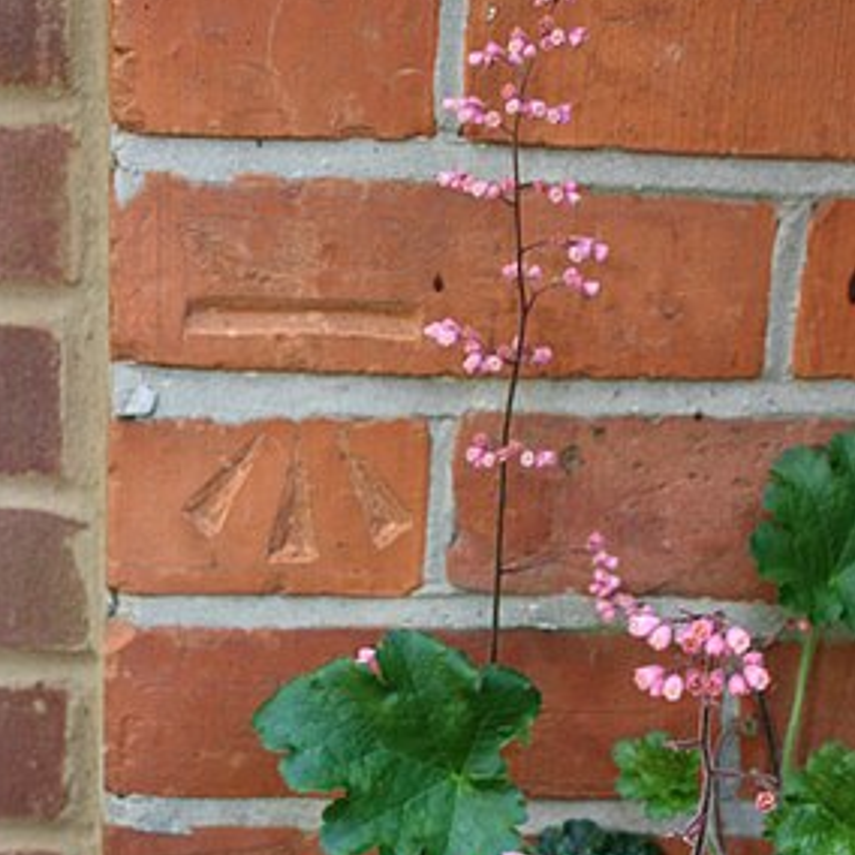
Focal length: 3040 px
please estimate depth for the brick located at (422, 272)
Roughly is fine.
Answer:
Approximately 1025mm.
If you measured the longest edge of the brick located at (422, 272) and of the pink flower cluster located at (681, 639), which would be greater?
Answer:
The brick.
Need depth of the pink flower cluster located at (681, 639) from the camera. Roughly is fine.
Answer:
Approximately 862mm.
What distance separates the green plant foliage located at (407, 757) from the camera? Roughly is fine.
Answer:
Approximately 981mm.
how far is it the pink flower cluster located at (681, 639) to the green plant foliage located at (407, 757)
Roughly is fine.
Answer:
Approximately 144mm.
